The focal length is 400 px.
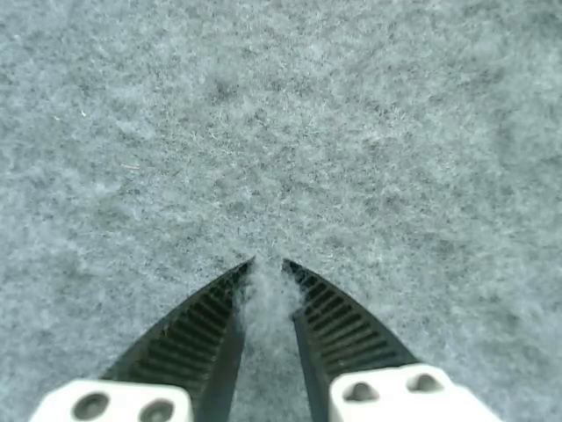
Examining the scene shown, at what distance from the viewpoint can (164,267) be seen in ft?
0.460

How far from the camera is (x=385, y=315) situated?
137 millimetres

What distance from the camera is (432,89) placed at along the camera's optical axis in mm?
145

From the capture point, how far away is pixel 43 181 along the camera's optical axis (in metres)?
0.144

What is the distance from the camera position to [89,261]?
0.141 metres

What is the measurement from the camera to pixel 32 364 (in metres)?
0.137

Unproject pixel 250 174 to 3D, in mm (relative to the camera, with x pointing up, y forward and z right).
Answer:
(13, 143, -11)

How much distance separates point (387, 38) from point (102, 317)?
14.3 cm

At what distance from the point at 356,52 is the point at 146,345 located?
12.0 cm

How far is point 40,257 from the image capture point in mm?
141

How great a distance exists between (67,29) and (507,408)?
209 mm

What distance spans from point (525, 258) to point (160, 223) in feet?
0.423

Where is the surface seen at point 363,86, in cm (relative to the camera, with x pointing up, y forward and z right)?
(4.5, 14.5, 3.0)

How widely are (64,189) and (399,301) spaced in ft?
0.413

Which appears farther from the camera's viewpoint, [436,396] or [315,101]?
[315,101]

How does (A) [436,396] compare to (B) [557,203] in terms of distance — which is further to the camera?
(B) [557,203]

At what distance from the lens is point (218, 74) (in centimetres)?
14.7

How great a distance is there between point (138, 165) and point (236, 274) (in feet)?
0.187

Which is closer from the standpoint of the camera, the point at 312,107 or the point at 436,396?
the point at 436,396

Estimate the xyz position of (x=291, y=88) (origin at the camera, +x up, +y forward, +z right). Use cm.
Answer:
(4.5, 14.6, 0.4)

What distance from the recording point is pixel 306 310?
0.108 metres
